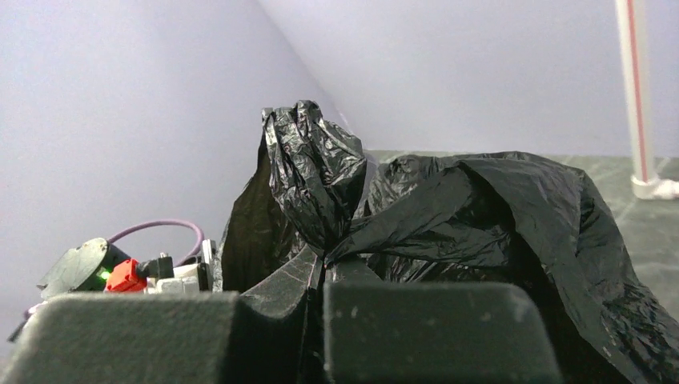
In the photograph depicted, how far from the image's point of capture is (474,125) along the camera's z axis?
2.723 ft

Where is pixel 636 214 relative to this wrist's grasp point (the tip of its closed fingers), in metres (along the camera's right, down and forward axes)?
(0.493, 0.021, 0.427)

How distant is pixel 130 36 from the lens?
2.470 feet

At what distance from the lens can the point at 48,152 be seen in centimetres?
68.6

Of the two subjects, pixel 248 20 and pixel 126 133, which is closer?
pixel 126 133

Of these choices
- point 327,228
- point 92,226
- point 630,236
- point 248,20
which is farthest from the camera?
point 248,20

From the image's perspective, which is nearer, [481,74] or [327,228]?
[327,228]

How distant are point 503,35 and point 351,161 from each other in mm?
631

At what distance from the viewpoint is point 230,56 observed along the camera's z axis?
89.6 centimetres

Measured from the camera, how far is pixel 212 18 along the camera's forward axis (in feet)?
2.823

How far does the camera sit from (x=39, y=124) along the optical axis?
673mm

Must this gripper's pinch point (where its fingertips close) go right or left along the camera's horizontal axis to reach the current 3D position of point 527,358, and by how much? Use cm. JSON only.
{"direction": "right", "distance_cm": 2.1}

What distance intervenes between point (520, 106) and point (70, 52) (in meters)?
0.922

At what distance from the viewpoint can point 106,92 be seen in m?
0.735

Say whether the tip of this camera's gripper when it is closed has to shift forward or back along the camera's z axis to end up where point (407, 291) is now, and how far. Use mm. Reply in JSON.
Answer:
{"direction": "back", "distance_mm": 116}

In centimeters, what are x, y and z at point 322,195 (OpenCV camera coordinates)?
(-0.8, 0.2, 11.3)

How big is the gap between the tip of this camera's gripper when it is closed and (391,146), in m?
0.982

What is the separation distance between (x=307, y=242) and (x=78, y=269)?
25.1cm

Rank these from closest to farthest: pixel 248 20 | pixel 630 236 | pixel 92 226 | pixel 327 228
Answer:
pixel 327 228 < pixel 630 236 < pixel 92 226 < pixel 248 20

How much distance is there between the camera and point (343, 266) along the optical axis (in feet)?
0.319

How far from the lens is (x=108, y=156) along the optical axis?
2.454ft

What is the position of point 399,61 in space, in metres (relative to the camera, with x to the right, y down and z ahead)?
(0.126, -0.304, 0.815)

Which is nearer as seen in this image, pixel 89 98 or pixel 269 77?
pixel 89 98

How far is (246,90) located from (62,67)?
38.8cm

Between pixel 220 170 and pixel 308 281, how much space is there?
0.885 meters

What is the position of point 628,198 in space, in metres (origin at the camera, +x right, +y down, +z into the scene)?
(0.495, 0.013, 0.600)

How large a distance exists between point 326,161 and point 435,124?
2.748 ft
